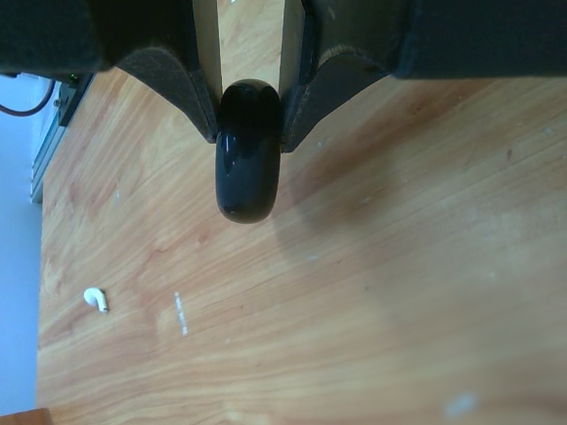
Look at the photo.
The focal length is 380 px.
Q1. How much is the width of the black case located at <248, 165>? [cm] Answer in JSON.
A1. {"value_cm": 1.9}

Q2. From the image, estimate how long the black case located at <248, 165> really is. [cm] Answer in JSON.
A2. {"value_cm": 4.5}

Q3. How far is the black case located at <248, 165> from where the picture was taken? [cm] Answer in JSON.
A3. {"value_cm": 11.2}

